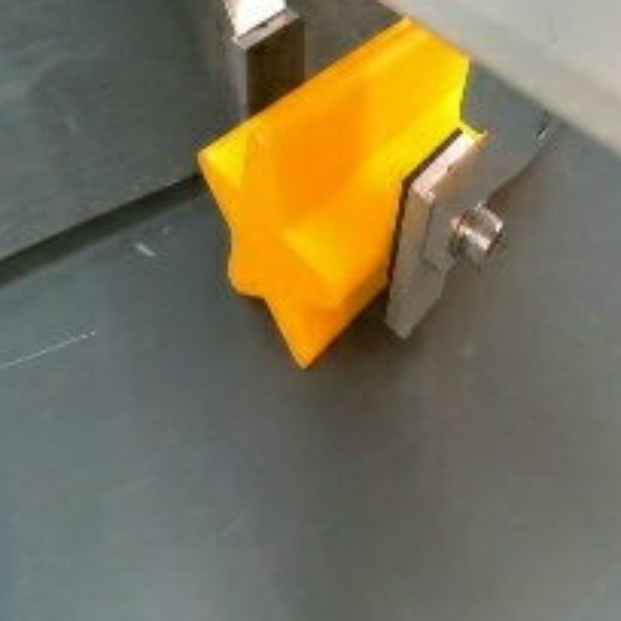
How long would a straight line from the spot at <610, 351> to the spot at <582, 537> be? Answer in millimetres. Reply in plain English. Close to 50 mm.
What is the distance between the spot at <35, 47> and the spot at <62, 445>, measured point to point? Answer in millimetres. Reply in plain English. Around 92 mm.
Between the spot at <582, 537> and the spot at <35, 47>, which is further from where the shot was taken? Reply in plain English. I'd go with the spot at <35, 47>.
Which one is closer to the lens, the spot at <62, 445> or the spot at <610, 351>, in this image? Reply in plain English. The spot at <62, 445> is closer to the camera.
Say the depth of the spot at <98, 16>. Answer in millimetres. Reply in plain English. About 152 mm from the camera.
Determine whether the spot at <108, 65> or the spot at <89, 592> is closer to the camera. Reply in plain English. Going with the spot at <89, 592>.
